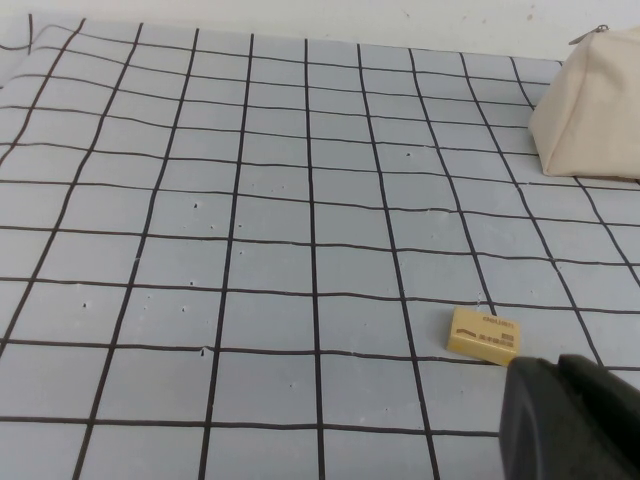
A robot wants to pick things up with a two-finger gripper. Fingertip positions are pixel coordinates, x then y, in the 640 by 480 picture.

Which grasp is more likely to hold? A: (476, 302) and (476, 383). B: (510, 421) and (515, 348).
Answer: A

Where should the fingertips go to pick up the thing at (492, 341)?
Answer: [[476, 376], [483, 311]]

